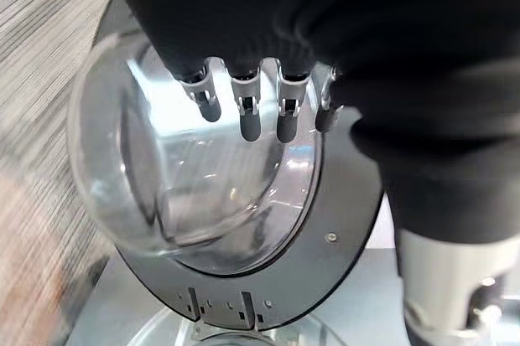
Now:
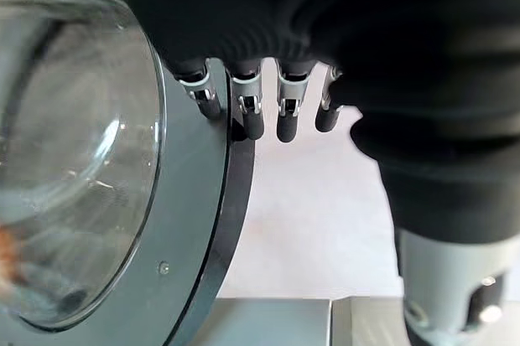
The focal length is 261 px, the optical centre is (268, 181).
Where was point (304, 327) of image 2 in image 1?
[382, 267]
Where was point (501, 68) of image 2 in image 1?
on the gripper
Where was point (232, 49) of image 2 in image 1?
on the gripper
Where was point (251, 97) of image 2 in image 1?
on the gripper
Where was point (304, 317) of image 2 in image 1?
[381, 260]
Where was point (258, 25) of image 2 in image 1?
on the gripper
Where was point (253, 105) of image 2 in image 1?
on the gripper
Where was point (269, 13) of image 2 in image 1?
on the gripper
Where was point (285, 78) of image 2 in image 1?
on the gripper
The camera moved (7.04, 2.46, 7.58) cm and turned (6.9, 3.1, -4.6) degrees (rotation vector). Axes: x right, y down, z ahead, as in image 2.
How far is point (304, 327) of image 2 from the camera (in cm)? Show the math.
In image 1: (382, 267)
Lens distortion: small
With the camera's turn undone = (382, 267) rotated by (-6.9, -3.1, 4.6) degrees = (362, 310)
Parallax in x = 362 - 304 = 58 px
Pixels from centre = 362 - 268 = 94 px
Depth = (focal length × move right - pixels from centre × move ahead) / parallax = (261 × 7.04 - 94 × 7.58) / 58 = (1837.44 - 712.52) / 58 = 1124.92 / 58 = 19.4 cm
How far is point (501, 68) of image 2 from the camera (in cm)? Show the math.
In image 1: it moves with the camera, so can't triangulate
Depth by eye ≈ 5.2 cm
